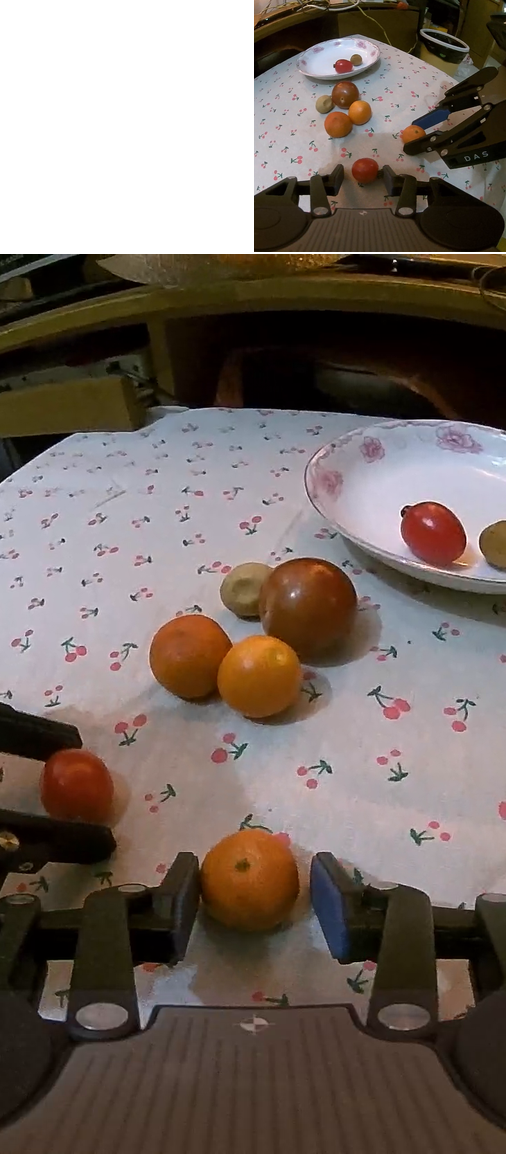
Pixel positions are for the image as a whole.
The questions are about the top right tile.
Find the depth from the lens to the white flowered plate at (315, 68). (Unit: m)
approximately 0.280 meters

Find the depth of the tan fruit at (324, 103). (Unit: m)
approximately 0.206 meters

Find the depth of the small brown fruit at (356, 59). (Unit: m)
approximately 0.266 meters

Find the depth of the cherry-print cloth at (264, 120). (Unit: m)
approximately 0.214 meters

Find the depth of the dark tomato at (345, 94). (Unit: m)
approximately 0.200 meters

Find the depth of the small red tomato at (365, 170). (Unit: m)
approximately 0.145 meters

